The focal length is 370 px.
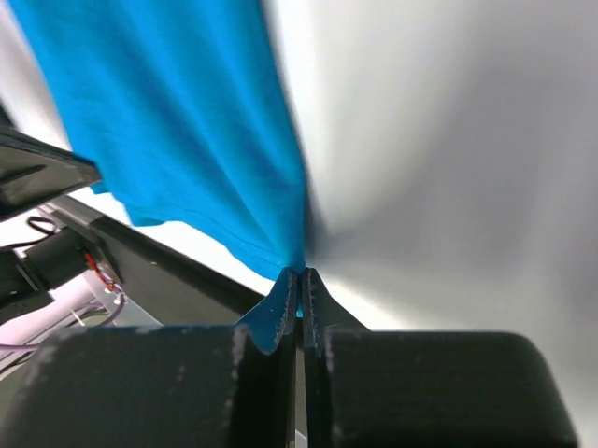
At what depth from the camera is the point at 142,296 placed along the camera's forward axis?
16.97 inches

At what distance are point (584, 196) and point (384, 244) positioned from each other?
0.222ft

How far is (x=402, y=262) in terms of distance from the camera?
0.140 metres

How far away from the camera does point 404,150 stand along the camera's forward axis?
0.370 ft

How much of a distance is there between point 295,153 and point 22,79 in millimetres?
350

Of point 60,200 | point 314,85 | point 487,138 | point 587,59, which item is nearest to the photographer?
point 587,59

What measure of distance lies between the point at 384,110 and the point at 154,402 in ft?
0.324

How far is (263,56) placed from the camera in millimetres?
134

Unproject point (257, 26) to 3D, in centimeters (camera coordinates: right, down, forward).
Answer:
(-1.6, -7.1, 12.9)

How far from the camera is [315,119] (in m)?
0.130

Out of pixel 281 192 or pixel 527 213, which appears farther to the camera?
pixel 281 192

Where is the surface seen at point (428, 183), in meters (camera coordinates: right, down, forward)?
(0.040, -0.012, 0.113)

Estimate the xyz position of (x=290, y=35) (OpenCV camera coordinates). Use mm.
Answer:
(-3, -61, 118)

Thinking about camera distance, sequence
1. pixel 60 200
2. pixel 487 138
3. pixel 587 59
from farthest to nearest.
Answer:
pixel 60 200 → pixel 487 138 → pixel 587 59

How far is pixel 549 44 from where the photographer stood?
0.075m

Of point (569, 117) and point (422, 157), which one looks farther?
point (422, 157)

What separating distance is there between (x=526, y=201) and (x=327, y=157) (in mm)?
68

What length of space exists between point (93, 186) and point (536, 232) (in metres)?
0.310

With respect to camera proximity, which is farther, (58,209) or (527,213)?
(58,209)

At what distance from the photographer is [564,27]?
2.85 inches

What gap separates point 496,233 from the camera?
0.350 feet

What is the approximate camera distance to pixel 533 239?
0.328 feet
